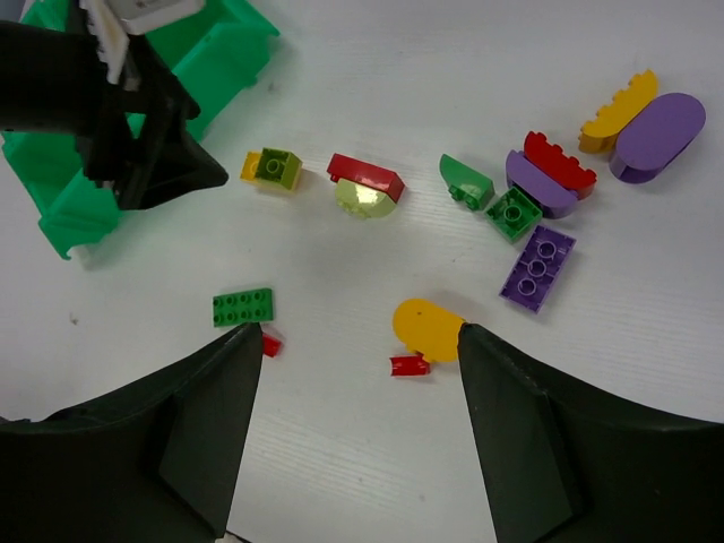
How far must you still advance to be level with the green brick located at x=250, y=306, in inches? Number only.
6.9
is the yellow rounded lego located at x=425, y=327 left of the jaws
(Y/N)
N.
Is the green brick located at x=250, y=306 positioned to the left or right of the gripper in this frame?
left
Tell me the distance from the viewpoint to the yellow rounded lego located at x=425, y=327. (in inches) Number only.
13.7
